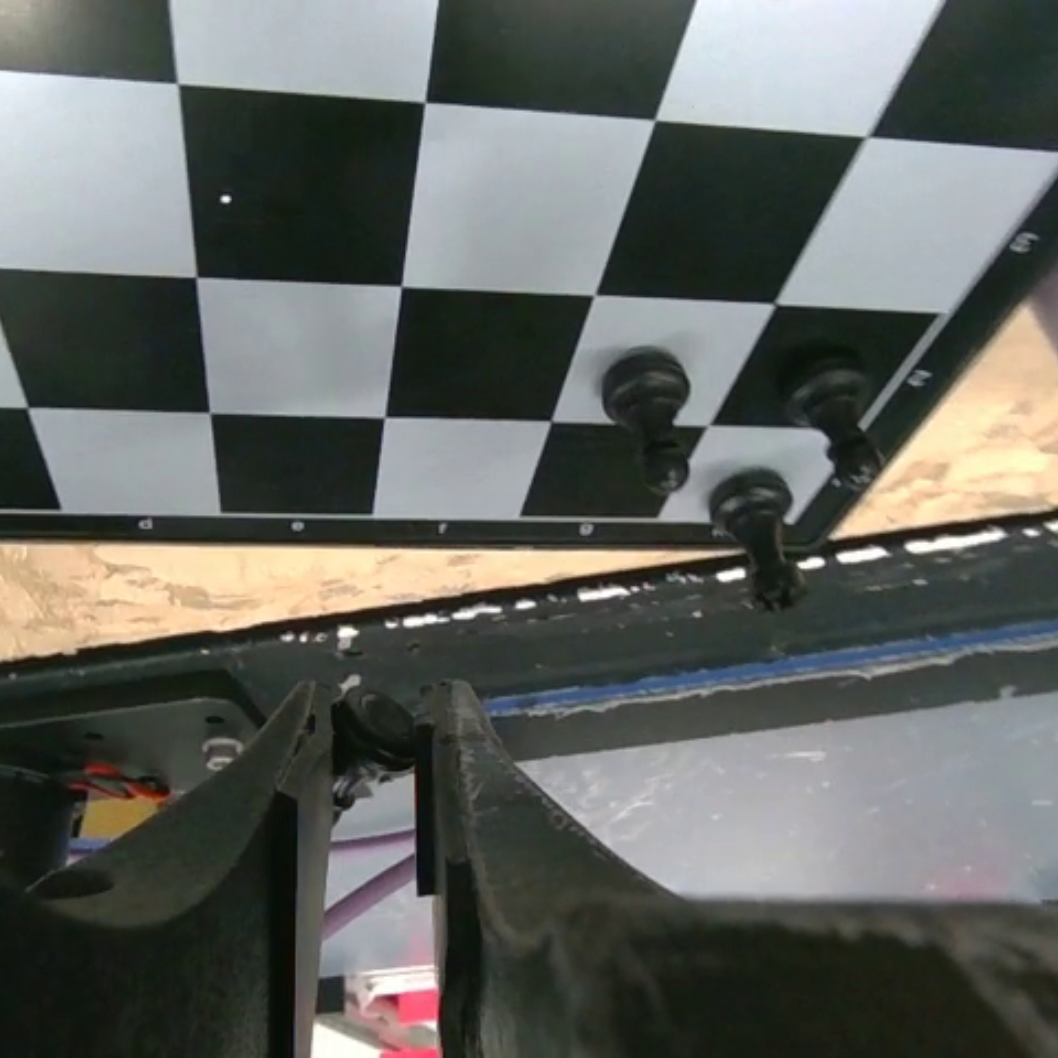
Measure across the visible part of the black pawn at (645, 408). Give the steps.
Physical size ≈ 2.4 cm
Edge pixels: (645, 349), (645, 481)
Apparent size = 481 − 349 = 132 px
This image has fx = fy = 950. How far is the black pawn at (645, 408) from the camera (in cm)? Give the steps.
Depth = focal length × physical size / apparent size = 950 × 2.4 / 132 = 17.3 cm
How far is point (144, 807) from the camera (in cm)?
33.8
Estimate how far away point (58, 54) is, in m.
0.115
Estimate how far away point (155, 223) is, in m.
0.136
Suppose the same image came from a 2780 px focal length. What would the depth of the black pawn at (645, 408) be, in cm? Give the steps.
Depth = focal length × physical size / apparent size = 2780 × 2.4 / 132 = 50.5 cm
